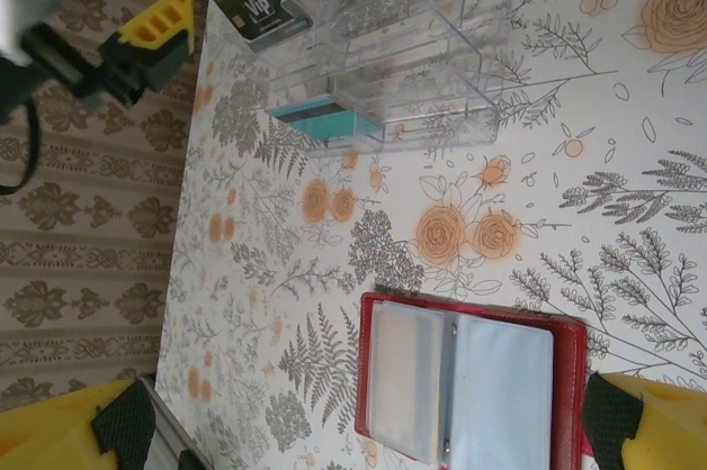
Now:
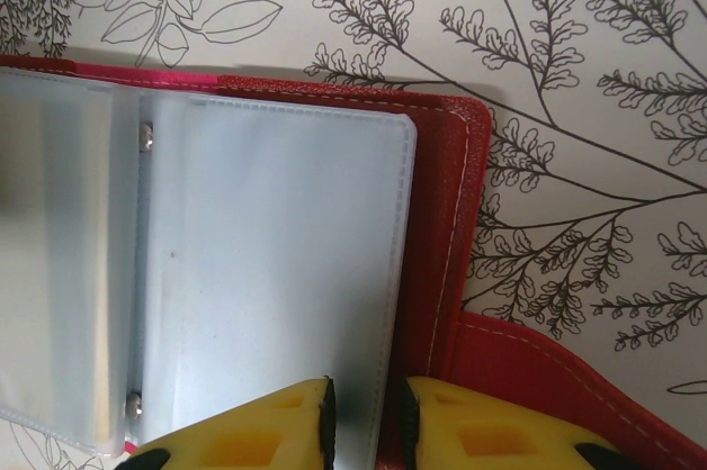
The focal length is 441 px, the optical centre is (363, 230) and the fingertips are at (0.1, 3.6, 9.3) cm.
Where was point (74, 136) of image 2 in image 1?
[426, 330]
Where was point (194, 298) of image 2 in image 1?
[470, 395]
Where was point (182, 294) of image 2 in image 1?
[466, 393]
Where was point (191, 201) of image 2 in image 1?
[470, 356]
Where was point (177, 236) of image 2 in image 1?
[466, 370]
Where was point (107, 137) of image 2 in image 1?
[439, 331]
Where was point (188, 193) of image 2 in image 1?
[470, 355]
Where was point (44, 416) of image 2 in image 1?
[410, 446]
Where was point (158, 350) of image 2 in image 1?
[455, 418]
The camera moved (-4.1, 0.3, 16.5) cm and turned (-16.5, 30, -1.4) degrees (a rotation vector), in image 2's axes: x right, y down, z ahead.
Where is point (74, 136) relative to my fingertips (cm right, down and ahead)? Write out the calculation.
Same point in image 1: (426, 330)
Lens distortion: small
Without the rotation = (426, 330) rotated by (16.5, -30, 1.4) degrees = (185, 199)
Shift in x = 185 - 74 = 111 px
Pixels from centre = 185 - 363 = -178 px
Depth = (focal length · move right - pixels from centre · move ahead) / shift = (441 · (-4.1) - (-178) · 16.5) / 111 = (-1808.1 - (-2937)) / 111 = 1128.9 / 111 = 10.2 cm
Right of the camera = (x - centre x) · depth / focal length = (74 - 363) · 10.2 / 441 = -6.7 cm
Down from the camera = (y - centre y) · depth / focal length = (136 - 230) · 10.2 / 441 = -2.2 cm
Offset = (right, down, depth) - fingertips = (-6.7, -2.2, 10.2) - (0.1, 3.6, 9.3) = (-6.8, -5.8, 0.9) cm
Would closing now pinch that exact spot? no
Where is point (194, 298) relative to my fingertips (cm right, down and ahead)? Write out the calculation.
Same point in image 1: (470, 395)
Lens distortion: small, but the point shifts too little to triangulate reliably
Depth ≈ 10.1 cm
Right of the camera = (x - centre x) · depth / focal length = (194 - 363) · 10.1 / 441 = -3.9 cm
Down from the camera = (y - centre y) · depth / focal length = (298 - 230) · 10.1 / 441 = 1.6 cm
Offset = (right, down, depth) - fingertips = (-3.9, 1.6, 10.1) - (0.1, 3.6, 9.3) = (-4.0, -2.0, 0.8) cm
Would closing now pinch that exact spot? no
